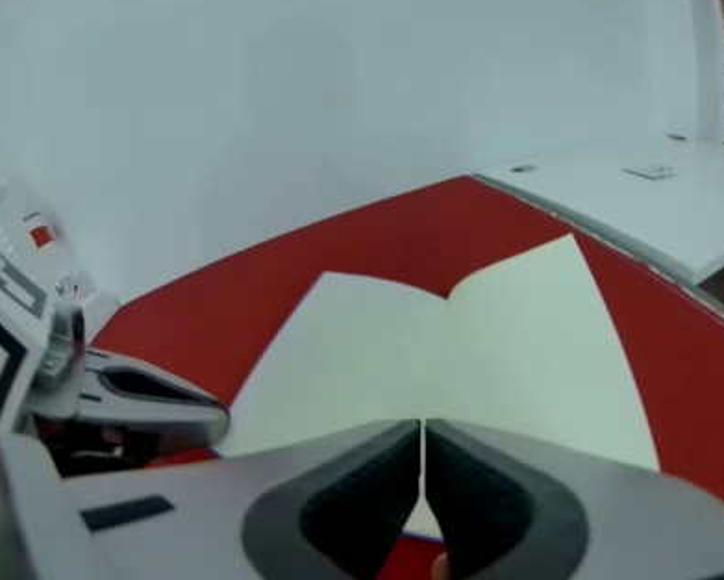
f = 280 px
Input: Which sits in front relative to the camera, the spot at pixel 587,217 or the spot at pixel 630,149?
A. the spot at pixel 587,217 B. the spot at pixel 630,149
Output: A
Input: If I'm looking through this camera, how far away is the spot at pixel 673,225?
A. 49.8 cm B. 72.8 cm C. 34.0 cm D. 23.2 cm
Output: D
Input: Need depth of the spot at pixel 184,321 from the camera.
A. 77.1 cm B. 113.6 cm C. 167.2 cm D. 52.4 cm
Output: D
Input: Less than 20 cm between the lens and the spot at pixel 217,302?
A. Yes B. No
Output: B
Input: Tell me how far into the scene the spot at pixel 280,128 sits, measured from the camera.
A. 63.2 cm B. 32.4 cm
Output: A
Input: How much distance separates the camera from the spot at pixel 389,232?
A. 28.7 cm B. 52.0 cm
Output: B
